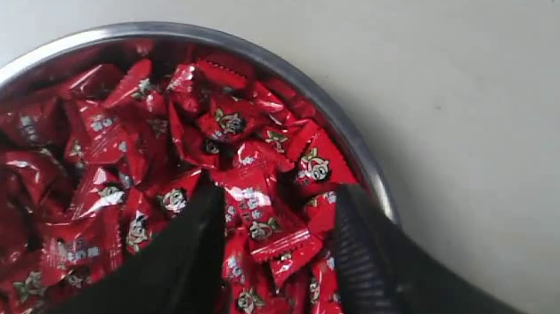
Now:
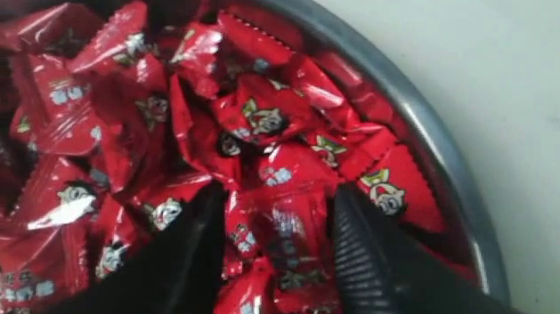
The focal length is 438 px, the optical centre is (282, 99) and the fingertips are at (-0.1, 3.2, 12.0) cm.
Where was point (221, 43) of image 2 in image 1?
[195, 72]
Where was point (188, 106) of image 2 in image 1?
[181, 121]
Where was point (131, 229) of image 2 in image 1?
[148, 207]
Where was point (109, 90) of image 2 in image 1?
[130, 115]
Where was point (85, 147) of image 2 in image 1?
[115, 157]
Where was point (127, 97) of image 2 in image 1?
[141, 118]
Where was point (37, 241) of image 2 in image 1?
[86, 223]
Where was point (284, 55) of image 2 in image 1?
[242, 82]
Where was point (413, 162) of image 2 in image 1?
[330, 140]
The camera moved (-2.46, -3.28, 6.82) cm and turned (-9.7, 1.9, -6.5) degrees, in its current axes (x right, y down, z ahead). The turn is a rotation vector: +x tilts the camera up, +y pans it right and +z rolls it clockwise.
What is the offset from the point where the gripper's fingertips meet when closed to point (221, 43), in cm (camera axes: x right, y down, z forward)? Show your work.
Same point in image 1: (195, 72)
Lens distortion: small
With the camera's turn undone = (195, 72) rotated by (9.7, -1.9, 6.5) degrees = (185, -15)
Parallax in y = -15 - 43 = -58 px
Pixels from centre = -15 - 99 = -114 px
Depth = (focal length * move down - pixels from centre * move ahead) / parallax = (438 * (-3.28) - (-114) * 6.82) / (-58) = (-1436.64 - (-777.48)) / (-58) = -659.16 / (-58) = 11.4 cm
Right of the camera = (x - centre x) * depth / focal length = (221 - 282) * 11.4 / 438 = -1.6 cm
Down from the camera = (y - centre y) * depth / focal length = (43 - 99) * 11.4 / 438 = -1.5 cm
Offset = (right, down, depth) - fingertips = (-1.6, -1.5, 11.4) - (-0.1, 3.2, 12.0) = (-1.5, -4.7, -0.6) cm
Between the fingers? no
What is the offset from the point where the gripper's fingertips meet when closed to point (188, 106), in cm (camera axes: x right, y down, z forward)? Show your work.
Same point in image 1: (181, 121)
Lens distortion: small
With the camera's turn undone = (181, 121) rotated by (9.7, -1.9, 6.5) degrees = (167, 34)
Parallax in y = 34 - 106 = -72 px
Pixels from centre = 34 - 99 = -65 px
Depth = (focal length * move down - pixels from centre * move ahead) / parallax = (438 * (-3.28) - (-65) * 6.82) / (-72) = (-1436.64 - (-443.3)) / (-72) = -993.34 / (-72) = 13.8 cm
Right of the camera = (x - centre x) * depth / focal length = (188 - 282) * 13.8 / 438 = -3.0 cm
Down from the camera = (y - centre y) * depth / focal length = (106 - 99) * 13.8 / 438 = 0.2 cm
Offset = (right, down, depth) - fingertips = (-3.0, 0.2, 13.8) - (-0.1, 3.2, 12.0) = (-2.9, -3.0, 1.8) cm
Between the fingers? no
